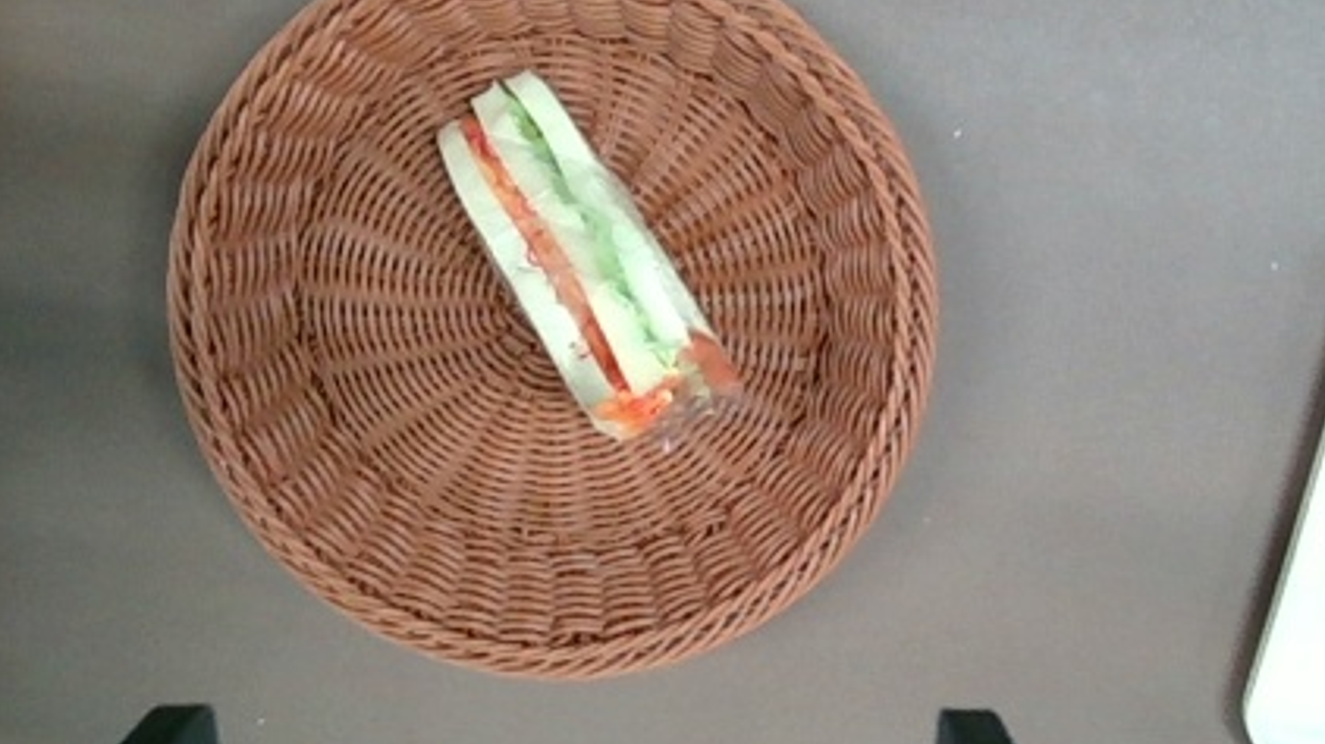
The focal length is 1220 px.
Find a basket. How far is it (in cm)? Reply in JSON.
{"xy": [265, 415], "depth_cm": 49.8}
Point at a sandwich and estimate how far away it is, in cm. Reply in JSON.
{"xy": [585, 262], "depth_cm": 41.8}
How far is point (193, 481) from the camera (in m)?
0.539
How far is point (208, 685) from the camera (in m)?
0.561
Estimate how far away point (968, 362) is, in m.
0.527
